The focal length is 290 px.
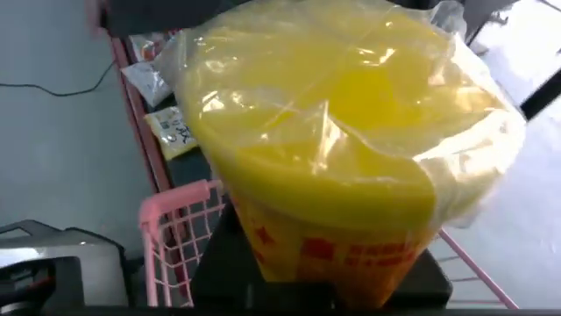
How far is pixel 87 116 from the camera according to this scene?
1202 mm

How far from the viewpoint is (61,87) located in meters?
1.260

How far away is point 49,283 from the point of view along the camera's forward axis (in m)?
0.702

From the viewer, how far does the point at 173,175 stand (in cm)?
52.9

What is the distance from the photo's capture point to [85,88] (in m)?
1.265

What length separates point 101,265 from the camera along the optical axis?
726 mm

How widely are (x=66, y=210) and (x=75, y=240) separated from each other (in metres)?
0.333

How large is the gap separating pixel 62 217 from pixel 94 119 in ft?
1.386

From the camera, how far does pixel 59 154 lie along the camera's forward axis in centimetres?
110.0

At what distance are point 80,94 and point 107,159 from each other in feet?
1.267

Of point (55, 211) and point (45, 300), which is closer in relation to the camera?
point (45, 300)

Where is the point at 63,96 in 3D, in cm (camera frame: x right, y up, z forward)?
(-93.8, 27.0, 125.0)

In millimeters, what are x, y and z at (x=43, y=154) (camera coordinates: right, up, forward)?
(-901, 15, 1097)

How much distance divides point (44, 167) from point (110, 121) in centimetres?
28.3

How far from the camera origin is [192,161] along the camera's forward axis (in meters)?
0.551

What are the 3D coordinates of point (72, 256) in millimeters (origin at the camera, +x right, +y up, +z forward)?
(-520, -250, 723)

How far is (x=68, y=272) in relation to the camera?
709 millimetres

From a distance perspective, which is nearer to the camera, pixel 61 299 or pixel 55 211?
pixel 61 299

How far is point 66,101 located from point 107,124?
0.235 meters

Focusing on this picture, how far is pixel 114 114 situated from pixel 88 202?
39.7cm

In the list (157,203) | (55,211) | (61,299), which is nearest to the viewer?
(157,203)

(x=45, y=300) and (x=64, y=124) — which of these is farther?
(x=64, y=124)

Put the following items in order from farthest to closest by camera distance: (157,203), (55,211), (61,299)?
1. (55,211)
2. (61,299)
3. (157,203)
